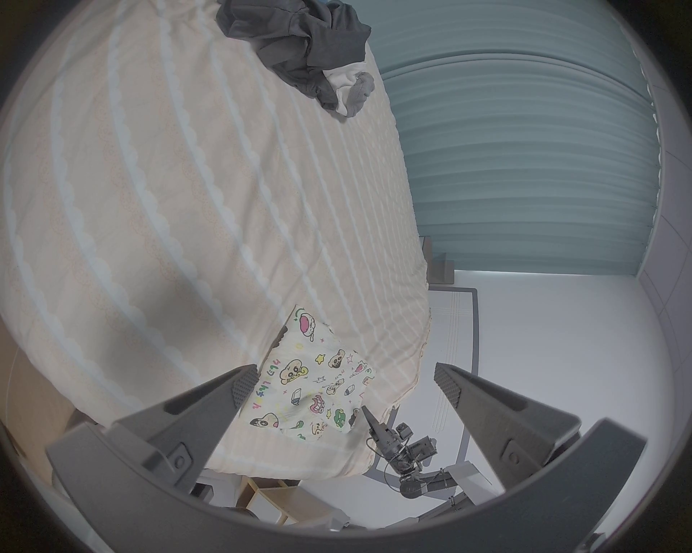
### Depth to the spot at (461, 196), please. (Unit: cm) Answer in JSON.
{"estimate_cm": 126}

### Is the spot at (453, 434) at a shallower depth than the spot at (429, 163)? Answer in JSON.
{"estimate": true}

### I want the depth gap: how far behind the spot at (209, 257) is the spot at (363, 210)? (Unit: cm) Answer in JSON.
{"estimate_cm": 34}

